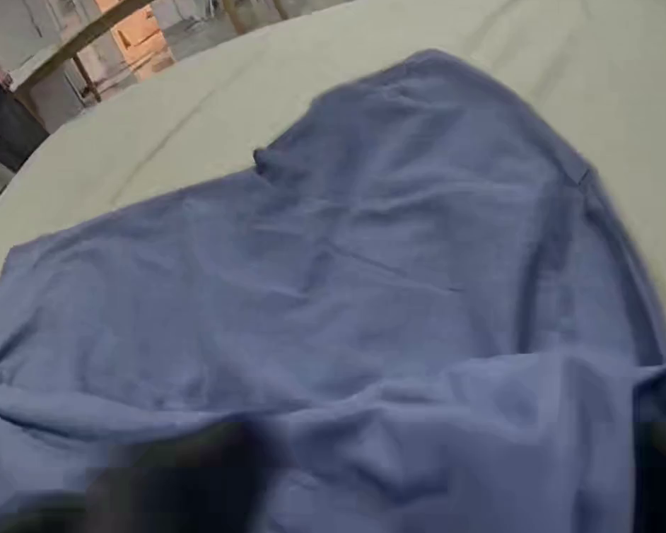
| pixel (443, 343) depth estimate | 15.1 cm |
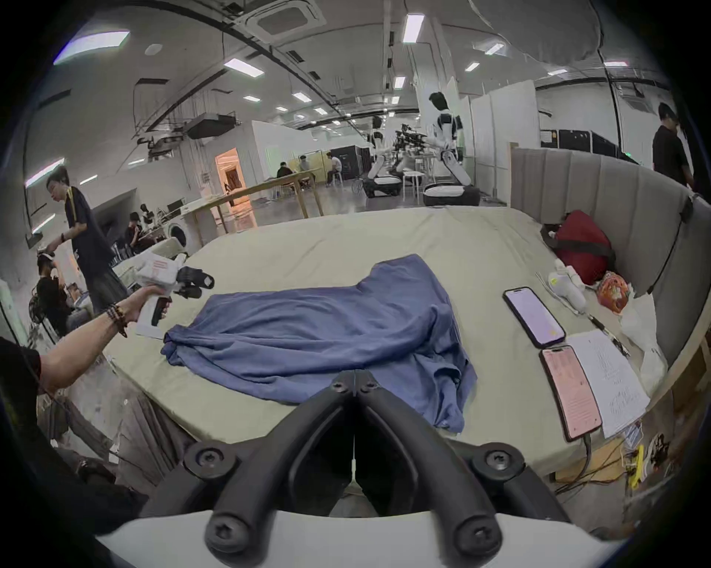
| pixel (275, 276) depth estimate | 61.0 cm |
